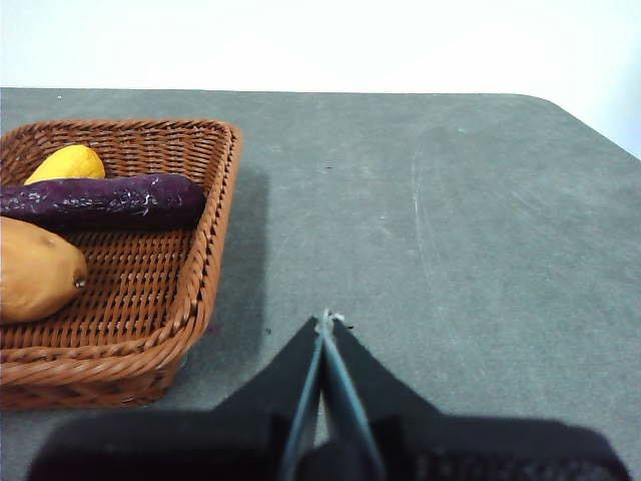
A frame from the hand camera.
How far back from the lens is the tan-brown potato near 35,270?
1. 461 mm
2. 855 mm
3. 248 mm
=> 3
How far back from the lens is the smaller yellow-orange vegetable near 67,163?
1. 525 mm
2. 354 mm
=> 2
How far back from the lens is pixel 387,393?
1. 86 mm
2. 138 mm
3. 53 mm
=> 1
How far back from the lens is the dark purple eggplant near 101,199?
1. 204 mm
2. 458 mm
3. 306 mm
=> 3
How far back from the lens is pixel 401,408?
1. 243 mm
2. 140 mm
3. 80 mm
4. 423 mm
=> 3
